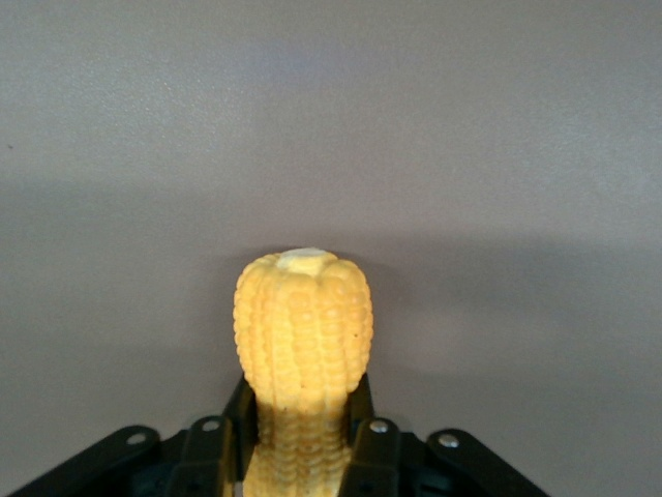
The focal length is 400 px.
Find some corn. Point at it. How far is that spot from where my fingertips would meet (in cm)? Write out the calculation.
Where the fingertips would meet: pixel (307, 395), depth ~ 16.4 cm
Corn: pixel (302, 299), depth ~ 12.8 cm
Ahead = object depth - fingertip depth = 12.8 - 16.4 = -3.6 cm
Right of the fingertips ~ 0.1 cm
Down from the fingertips ~ -4.4 cm
Straight-line distance = sqrt(ahead**2 + right**2 + down**2) = sqrt((-3.6)**2 + 0.1**2 + (-4.4)**2) = 5.7 cm
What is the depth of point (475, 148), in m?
0.155
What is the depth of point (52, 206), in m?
0.162
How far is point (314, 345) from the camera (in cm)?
12.9
